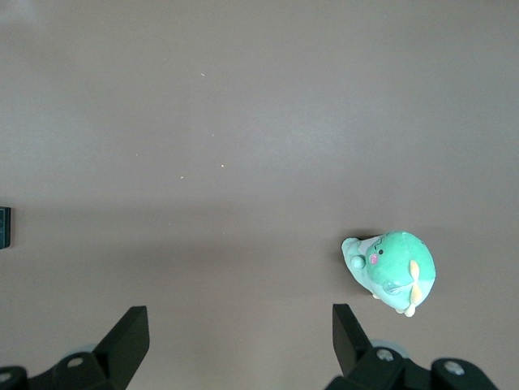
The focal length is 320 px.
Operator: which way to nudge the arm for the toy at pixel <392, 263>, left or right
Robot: Right.
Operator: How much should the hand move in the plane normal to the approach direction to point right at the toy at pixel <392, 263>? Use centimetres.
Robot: 21 cm right; 8 cm down.
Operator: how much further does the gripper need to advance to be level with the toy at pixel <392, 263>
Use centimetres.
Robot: ~30 cm.
